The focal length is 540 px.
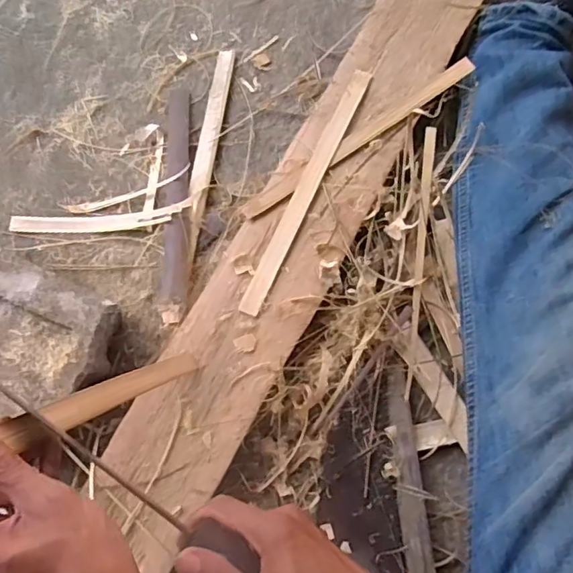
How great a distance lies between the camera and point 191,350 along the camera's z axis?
60.8 cm

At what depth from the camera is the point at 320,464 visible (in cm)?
60.9

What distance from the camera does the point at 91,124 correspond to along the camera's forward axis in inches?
29.66

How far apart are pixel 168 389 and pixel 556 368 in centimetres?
39.2

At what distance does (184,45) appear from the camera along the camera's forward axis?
0.777 m

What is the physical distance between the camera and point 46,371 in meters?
0.572

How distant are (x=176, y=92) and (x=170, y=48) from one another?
0.250 ft

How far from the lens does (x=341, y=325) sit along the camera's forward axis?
2.035 feet

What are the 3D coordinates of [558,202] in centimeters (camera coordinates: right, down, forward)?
(28.4, -8.8, 55.9)

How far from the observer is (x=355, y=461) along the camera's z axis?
598 millimetres

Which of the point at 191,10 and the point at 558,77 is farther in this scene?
the point at 191,10

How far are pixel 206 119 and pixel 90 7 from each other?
273 mm

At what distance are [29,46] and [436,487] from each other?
32.27 inches

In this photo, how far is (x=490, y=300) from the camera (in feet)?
1.769

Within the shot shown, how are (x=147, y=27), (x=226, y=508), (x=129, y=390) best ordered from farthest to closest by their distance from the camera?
(x=147, y=27) > (x=129, y=390) > (x=226, y=508)

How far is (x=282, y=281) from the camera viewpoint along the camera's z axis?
621 mm

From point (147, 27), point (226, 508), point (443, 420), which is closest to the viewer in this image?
point (226, 508)

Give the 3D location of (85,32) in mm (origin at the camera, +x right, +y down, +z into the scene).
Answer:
(-297, -375, 791)

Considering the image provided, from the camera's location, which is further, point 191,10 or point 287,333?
point 191,10

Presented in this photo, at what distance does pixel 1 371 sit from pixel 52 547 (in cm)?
34.0

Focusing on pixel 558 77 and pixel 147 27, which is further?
pixel 147 27

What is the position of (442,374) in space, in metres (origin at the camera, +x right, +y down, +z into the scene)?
(0.177, 0.100, 0.607)

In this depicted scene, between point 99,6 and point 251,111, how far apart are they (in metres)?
0.296
